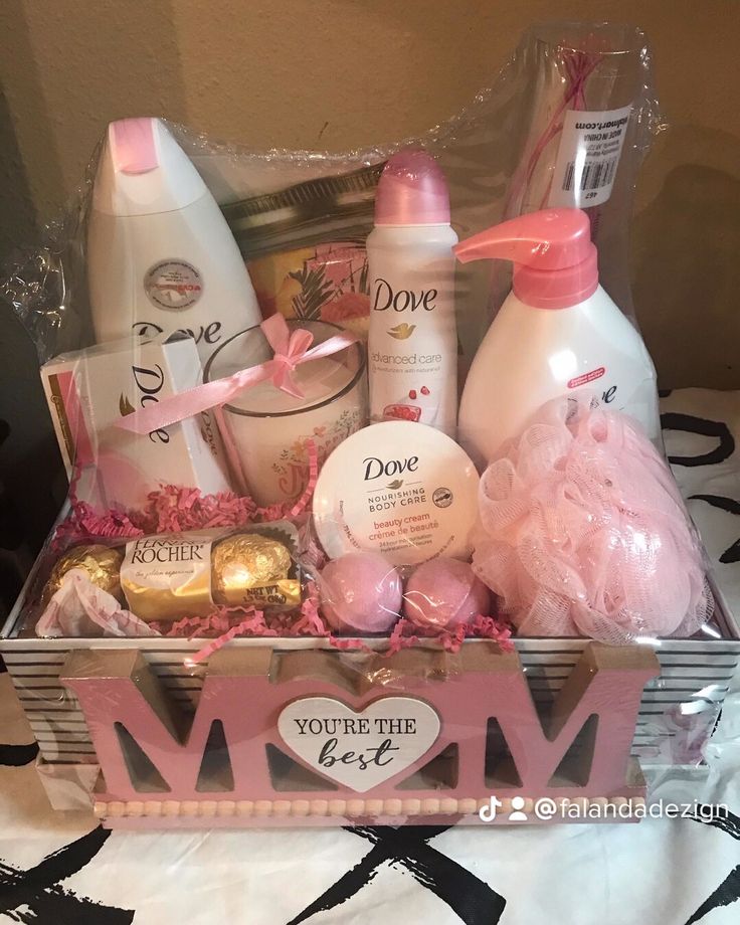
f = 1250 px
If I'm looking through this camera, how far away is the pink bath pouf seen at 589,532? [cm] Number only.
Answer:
61.5
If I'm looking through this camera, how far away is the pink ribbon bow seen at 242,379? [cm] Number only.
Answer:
71.1
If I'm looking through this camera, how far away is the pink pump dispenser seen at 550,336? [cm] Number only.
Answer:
67.2
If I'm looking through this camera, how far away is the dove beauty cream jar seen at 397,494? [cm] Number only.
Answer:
68.3
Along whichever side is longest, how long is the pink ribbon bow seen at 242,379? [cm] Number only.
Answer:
14.0
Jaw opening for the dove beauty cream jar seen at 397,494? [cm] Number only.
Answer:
8.8
